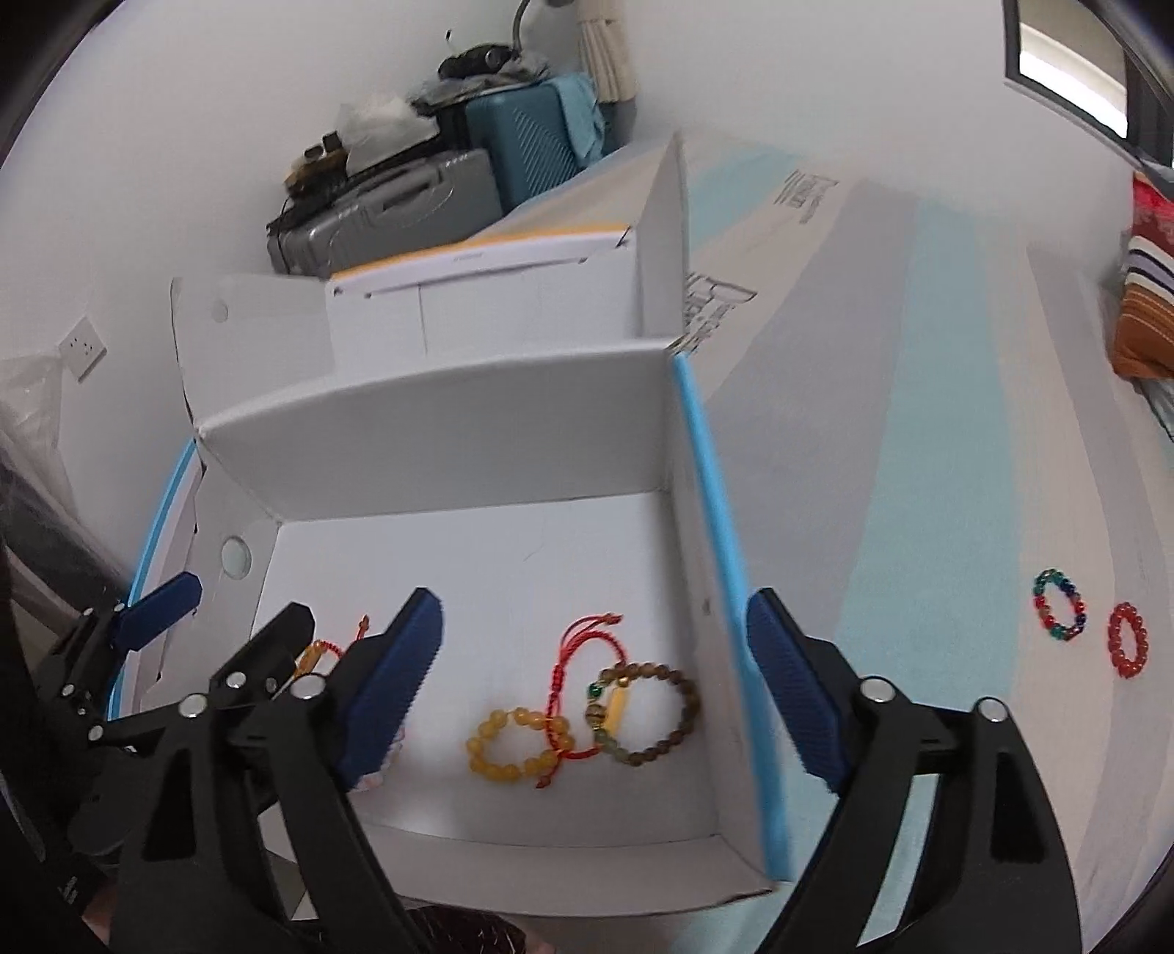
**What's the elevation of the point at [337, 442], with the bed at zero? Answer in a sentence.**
It's 8.2 centimetres up.

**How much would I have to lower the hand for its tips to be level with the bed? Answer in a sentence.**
The drop is 12.5 centimetres.

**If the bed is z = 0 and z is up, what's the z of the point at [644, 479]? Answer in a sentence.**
It's 1.9 centimetres up.

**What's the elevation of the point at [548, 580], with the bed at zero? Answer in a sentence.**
It's 0.0 centimetres up.

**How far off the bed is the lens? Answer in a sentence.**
The camera is at 24.8 centimetres.

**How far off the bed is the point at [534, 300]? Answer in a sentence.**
Its height is 4.2 centimetres.

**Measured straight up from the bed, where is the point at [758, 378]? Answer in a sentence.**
It's 0.0 centimetres up.

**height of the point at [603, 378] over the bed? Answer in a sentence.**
It's 10.4 centimetres up.

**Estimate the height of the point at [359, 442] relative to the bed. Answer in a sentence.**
It's 7.9 centimetres up.

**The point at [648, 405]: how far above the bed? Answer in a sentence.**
It's 8.3 centimetres up.

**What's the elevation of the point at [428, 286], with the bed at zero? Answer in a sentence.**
Its height is 7.1 centimetres.

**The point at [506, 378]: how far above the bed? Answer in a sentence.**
It's 11.0 centimetres up.

